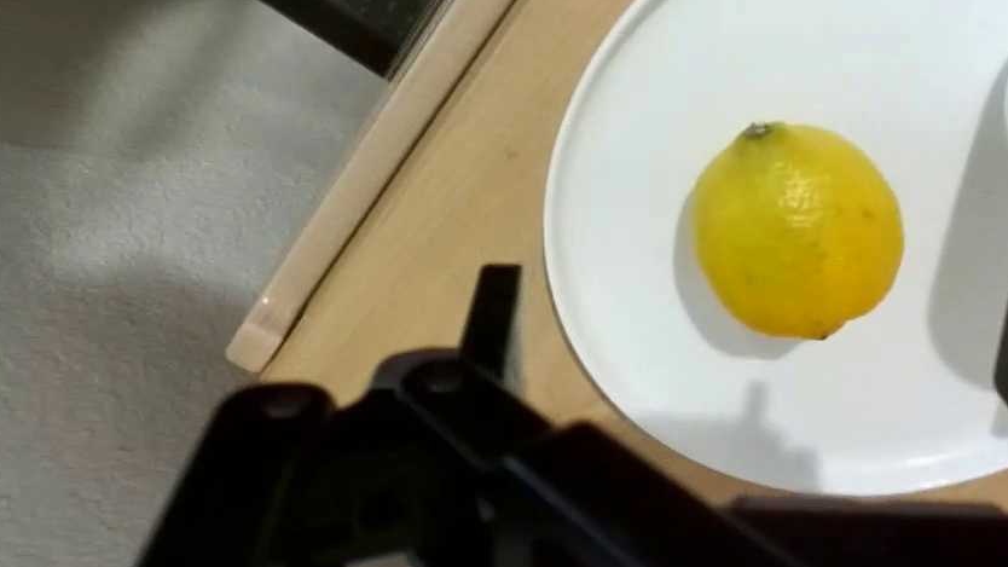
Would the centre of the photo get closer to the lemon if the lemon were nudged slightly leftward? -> yes
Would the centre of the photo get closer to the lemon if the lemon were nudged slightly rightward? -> no
